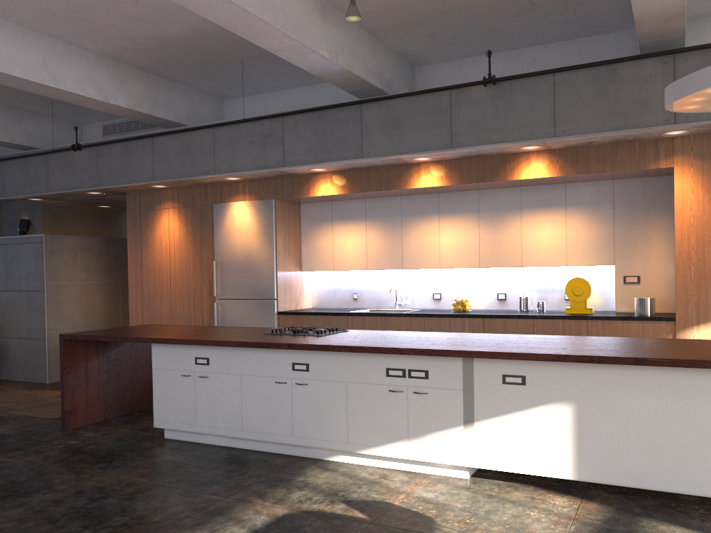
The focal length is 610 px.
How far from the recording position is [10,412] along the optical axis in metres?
6.97

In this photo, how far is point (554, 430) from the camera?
4139mm

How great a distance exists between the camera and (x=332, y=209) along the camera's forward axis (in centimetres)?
791

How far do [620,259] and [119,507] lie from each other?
16.9 ft

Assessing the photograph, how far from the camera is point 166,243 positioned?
8.42 metres

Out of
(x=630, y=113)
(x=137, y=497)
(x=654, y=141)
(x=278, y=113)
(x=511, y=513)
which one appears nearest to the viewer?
(x=511, y=513)

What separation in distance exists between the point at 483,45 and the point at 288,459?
475 cm

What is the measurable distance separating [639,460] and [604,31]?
4.52 m

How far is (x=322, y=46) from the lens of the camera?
216 inches

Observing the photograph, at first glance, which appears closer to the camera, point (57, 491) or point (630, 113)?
point (57, 491)

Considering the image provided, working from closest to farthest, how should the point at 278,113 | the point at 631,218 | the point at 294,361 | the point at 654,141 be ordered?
1. the point at 294,361
2. the point at 654,141
3. the point at 631,218
4. the point at 278,113

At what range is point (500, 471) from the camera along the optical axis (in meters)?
4.62

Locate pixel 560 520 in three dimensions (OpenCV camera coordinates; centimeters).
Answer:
(108, 145, 371)

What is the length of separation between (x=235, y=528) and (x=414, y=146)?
4.05 meters

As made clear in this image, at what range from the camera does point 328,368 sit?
4896 mm

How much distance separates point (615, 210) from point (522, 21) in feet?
7.04

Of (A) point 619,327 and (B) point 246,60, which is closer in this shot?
(A) point 619,327

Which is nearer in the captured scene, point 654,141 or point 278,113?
point 654,141

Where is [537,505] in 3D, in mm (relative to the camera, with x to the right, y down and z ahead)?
(998, 1447, 3942)

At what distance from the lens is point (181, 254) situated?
831cm

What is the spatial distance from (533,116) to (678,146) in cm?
135

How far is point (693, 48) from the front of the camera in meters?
5.07

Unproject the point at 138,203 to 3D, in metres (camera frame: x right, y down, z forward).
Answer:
(-3.41, -1.07, 8.63)
